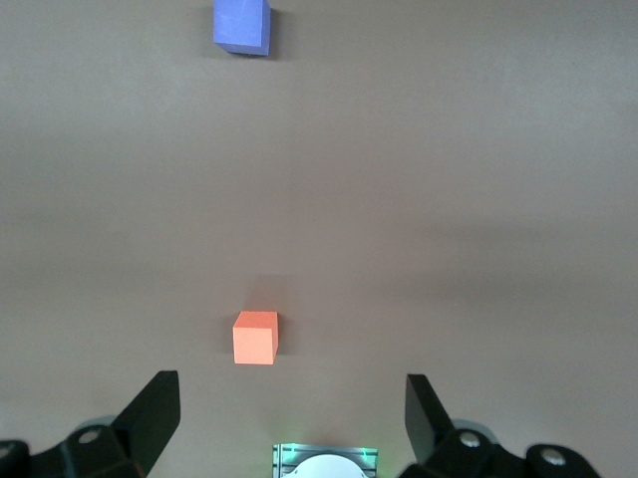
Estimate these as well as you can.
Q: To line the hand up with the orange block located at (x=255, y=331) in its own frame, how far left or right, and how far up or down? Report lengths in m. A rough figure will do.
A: The in-plane displacement from the gripper axis to the orange block located at (x=255, y=331) amounts to 0.08m left and 0.13m down.
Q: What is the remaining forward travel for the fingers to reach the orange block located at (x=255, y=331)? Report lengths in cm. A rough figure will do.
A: In the pointing direction, the distance still to close between the jaws and the orange block located at (x=255, y=331) is 41cm.
